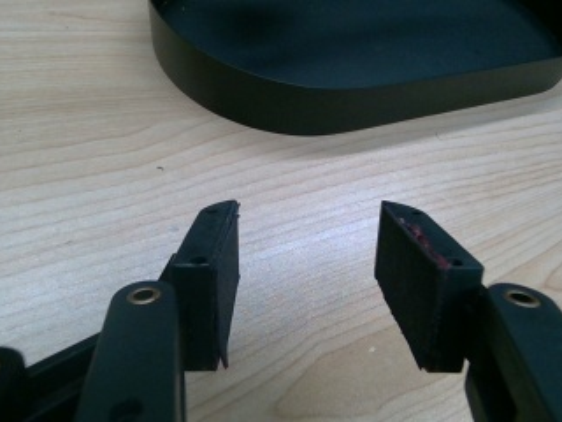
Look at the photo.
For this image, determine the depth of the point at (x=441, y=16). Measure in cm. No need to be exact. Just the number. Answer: 28
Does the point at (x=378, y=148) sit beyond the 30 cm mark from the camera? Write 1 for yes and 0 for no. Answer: 0
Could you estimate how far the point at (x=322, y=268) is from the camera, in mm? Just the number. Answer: 151
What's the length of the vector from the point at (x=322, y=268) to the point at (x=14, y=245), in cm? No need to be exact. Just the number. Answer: 11
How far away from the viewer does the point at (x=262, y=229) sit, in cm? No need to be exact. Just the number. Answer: 16
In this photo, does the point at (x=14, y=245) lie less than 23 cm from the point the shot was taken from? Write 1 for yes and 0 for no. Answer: 1
